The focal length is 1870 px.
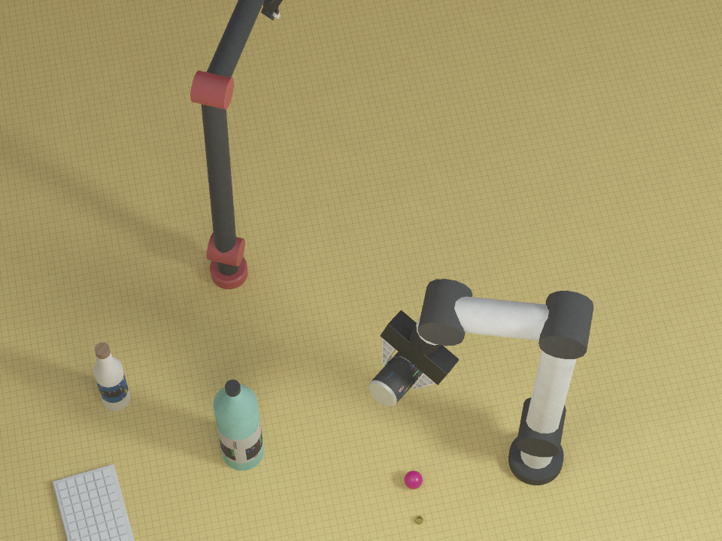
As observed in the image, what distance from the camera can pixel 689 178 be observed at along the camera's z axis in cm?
421.9

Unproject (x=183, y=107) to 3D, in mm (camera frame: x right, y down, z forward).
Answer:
(-411, -379, 4329)

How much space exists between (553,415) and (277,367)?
0.675m

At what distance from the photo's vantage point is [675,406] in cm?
394.1

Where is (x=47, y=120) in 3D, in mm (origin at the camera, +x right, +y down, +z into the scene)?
(-725, -347, 4314)

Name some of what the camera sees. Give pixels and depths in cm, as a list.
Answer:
- can (394, 380): 361.2 cm

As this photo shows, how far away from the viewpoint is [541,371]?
11.410ft

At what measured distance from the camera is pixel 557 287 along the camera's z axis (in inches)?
160.79

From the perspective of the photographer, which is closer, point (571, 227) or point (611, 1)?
point (571, 227)

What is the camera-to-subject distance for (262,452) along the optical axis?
388.0 cm

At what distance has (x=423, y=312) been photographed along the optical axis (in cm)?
340.9

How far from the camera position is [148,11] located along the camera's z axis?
4465 mm

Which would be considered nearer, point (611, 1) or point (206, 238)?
point (206, 238)

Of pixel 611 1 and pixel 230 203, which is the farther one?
pixel 611 1

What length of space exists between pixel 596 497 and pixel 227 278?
3.032ft

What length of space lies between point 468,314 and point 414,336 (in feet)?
0.528

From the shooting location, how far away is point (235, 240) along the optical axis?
3.980 meters

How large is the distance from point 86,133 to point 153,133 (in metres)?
0.154
